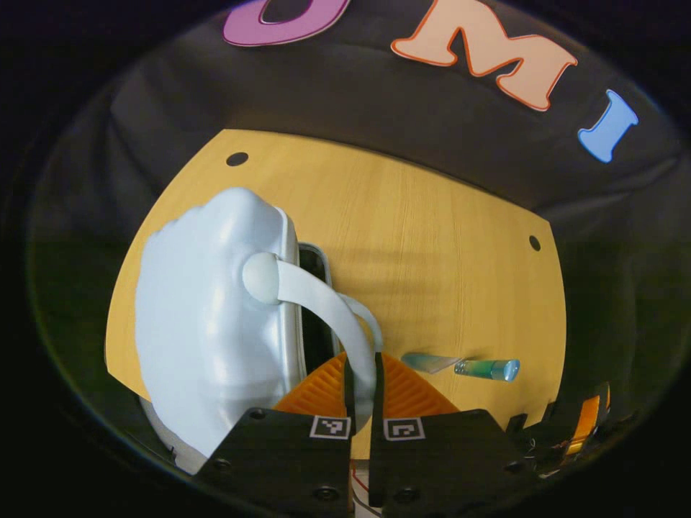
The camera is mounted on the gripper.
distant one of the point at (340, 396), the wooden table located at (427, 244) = The wooden table located at (427, 244)
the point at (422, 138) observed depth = 42 cm
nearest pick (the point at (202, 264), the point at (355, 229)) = The point at (202, 264)
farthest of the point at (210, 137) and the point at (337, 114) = The point at (210, 137)
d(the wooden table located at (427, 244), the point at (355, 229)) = 15 cm
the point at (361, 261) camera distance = 40 cm
